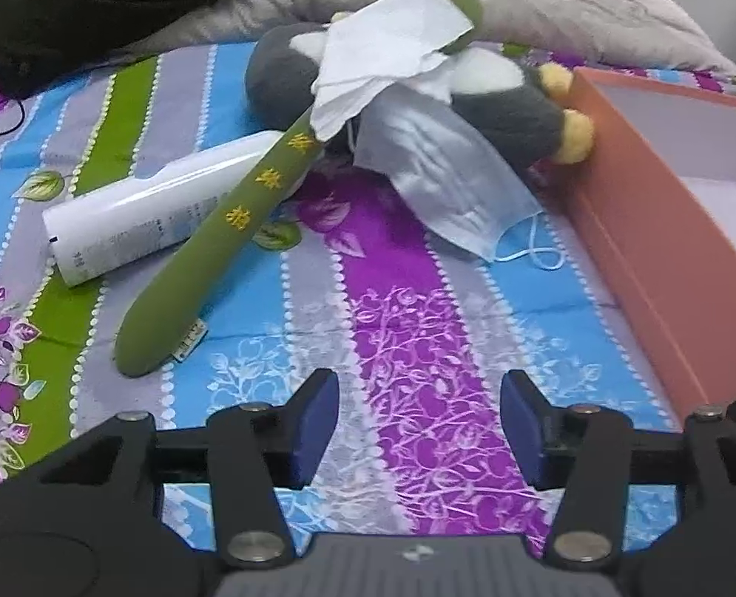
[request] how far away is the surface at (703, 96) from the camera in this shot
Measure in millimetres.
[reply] I'd estimate 498 millimetres.
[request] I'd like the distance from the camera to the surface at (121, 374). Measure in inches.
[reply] Around 12.7 inches.
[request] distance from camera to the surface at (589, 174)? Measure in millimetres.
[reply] Roughly 453 millimetres from the viewpoint.
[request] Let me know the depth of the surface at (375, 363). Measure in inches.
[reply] It's about 13.9 inches away.
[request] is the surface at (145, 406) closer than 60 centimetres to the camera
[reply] yes
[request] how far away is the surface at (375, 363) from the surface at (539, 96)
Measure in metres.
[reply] Around 0.270 metres.
